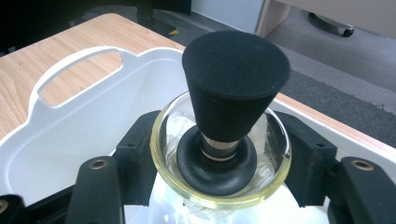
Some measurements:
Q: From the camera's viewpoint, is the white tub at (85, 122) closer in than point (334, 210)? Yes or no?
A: no
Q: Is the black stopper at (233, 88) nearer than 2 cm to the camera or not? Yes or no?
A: no
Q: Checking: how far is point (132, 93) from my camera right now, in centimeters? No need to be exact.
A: about 21 cm
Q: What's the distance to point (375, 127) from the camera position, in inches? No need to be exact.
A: about 41 in
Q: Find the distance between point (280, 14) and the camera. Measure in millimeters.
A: about 1535 mm
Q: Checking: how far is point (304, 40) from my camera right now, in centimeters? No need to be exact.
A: about 152 cm
